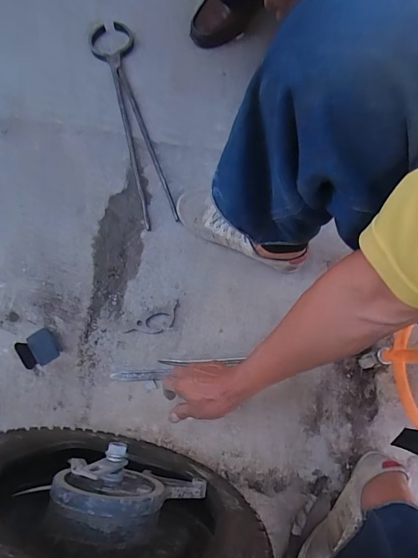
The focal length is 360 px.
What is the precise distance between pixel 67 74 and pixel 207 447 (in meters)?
0.84

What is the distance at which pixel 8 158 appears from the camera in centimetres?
77.2

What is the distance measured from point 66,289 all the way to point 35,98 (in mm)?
437

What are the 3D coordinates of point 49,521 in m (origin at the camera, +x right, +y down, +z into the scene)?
(-0.164, 0.249, 0.366)

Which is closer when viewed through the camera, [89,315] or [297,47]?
[297,47]

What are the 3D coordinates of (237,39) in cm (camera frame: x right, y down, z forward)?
(6.4, -54.7, 83.9)

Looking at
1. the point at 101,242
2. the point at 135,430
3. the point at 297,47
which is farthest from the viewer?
the point at 101,242

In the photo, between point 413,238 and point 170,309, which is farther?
point 170,309

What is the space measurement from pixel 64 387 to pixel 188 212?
41.7cm

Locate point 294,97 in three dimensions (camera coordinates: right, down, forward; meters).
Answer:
(0.062, -0.131, 0.264)

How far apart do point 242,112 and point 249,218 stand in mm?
179

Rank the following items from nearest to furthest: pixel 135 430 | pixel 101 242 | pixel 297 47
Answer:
1. pixel 297 47
2. pixel 135 430
3. pixel 101 242

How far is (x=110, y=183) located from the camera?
76.7 cm

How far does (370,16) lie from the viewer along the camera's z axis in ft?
0.75

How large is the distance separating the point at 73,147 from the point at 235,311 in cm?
49.5

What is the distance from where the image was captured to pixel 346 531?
0.58 meters

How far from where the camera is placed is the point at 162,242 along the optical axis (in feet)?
2.44

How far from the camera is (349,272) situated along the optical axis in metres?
0.35

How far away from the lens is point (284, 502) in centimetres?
65.1

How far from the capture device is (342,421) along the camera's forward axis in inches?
27.28

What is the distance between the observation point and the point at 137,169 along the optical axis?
780mm

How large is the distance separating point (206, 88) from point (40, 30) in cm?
38.8

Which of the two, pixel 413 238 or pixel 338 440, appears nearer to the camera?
pixel 413 238
